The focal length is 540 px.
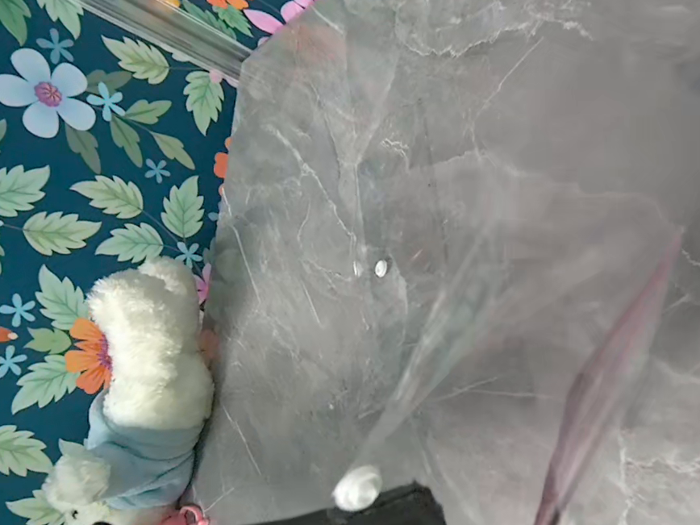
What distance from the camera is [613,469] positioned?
236 mm

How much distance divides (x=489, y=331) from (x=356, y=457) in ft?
0.495

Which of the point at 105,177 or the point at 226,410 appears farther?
the point at 105,177

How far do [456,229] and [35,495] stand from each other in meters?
0.573

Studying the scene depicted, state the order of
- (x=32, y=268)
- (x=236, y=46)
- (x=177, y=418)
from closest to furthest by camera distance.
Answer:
1. (x=177, y=418)
2. (x=32, y=268)
3. (x=236, y=46)

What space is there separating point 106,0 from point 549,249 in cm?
65.6

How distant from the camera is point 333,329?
18.53 inches

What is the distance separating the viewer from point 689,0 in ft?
0.866

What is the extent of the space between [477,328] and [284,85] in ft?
1.390

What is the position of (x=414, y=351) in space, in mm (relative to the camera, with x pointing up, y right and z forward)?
(-59, 49, 379)

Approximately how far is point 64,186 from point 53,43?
0.150 m

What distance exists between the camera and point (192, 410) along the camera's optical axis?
0.604 metres

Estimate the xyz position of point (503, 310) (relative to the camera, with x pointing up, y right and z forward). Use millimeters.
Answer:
(-27, 96, 319)

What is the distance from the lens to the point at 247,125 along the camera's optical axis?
28.71 inches

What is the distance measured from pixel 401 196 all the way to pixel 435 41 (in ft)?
0.384

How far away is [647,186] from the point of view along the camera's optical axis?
0.258 m

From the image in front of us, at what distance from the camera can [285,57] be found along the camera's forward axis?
0.675 meters

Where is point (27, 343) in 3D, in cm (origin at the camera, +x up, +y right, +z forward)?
(-8.8, -33.9, 68.5)

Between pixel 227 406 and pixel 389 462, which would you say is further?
pixel 227 406

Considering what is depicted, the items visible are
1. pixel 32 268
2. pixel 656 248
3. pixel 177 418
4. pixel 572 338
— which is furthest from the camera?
pixel 32 268

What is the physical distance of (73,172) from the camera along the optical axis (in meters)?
0.732

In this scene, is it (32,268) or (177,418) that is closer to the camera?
(177,418)

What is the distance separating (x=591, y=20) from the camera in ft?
1.038
